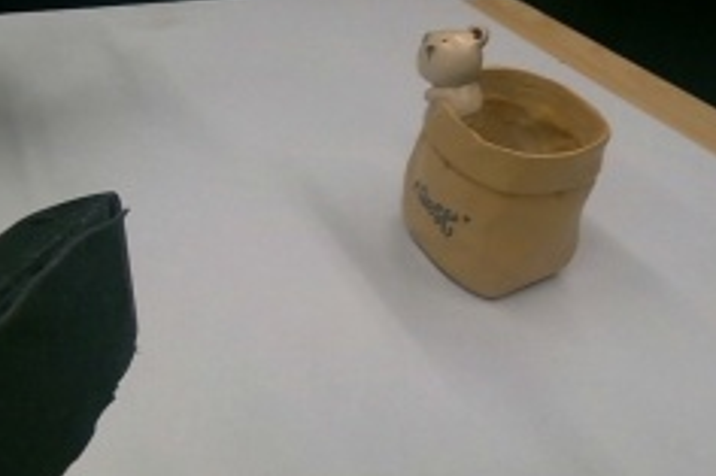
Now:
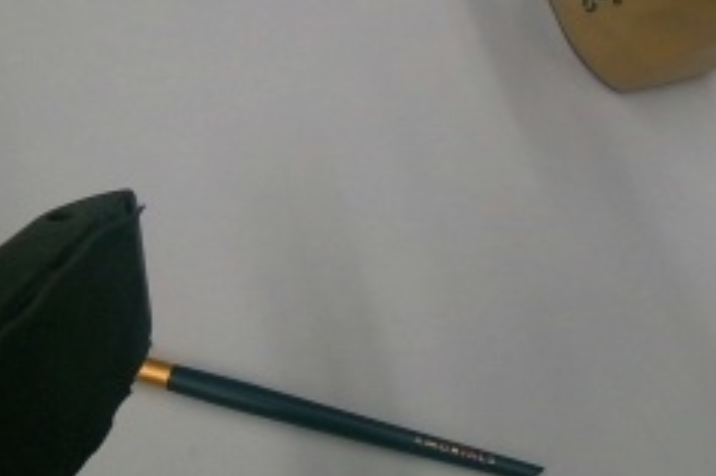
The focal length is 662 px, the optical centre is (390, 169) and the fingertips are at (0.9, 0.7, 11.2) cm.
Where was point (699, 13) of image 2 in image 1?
[528, 213]
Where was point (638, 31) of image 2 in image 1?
[489, 240]
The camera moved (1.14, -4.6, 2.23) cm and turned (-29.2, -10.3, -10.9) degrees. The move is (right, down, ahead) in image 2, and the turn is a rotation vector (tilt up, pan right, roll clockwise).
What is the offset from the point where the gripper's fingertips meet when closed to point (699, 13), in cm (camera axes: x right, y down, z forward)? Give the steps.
In image 1: (528, 213)
Lens distortion: small
Without the rotation = (528, 213) rotated by (29.2, 10.3, 10.9) degrees = (703, -108)
Parallax in y = -108 - 13 = -121 px
Pixels from centre = -108 - 169 = -277 px
Depth = (focal length * move down - pixels from centre * move ahead) / parallax = (662 * (-4.6) - (-277) * 2.23) / (-121) = (-3045.2 - (-617.71)) / (-121) = -2427.49 / (-121) = 20.1 cm
Right of the camera = (x - centre x) * depth / focal length = (699 - 390) * 20.1 / 662 = 9.4 cm
Down from the camera = (y - centre y) * depth / focal length = (13 - 169) * 20.1 / 662 = -4.7 cm
Offset = (right, down, depth) - fingertips = (9.4, -4.7, 20.1) - (0.9, 0.7, 11.2) = (8.5, -5.4, 8.9) cm
Would the fingertips close on that exact spot? no
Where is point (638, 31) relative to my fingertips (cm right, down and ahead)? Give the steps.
In image 1: (489, 240)
Lens distortion: small
Without the rotation = (489, 240) rotated by (29.2, 10.3, 10.9) degrees = (647, -83)
Parallax in y = -83 - 31 = -114 px
Pixels from centre = -83 - 169 = -252 px
Depth = (focal length * move down - pixels from centre * move ahead) / parallax = (662 * (-4.6) - (-252) * 2.23) / (-114) = (-3045.2 - (-561.96)) / (-114) = -2483.24 / (-114) = 21.8 cm
Right of the camera = (x - centre x) * depth / focal length = (638 - 390) * 21.8 / 662 = 8.2 cm
Down from the camera = (y - centre y) * depth / focal length = (31 - 169) * 21.8 / 662 = -4.5 cm
Offset = (right, down, depth) - fingertips = (8.2, -4.5, 21.8) - (0.9, 0.7, 11.2) = (7.3, -5.2, 10.6) cm
Would the fingertips close on that exact spot? no
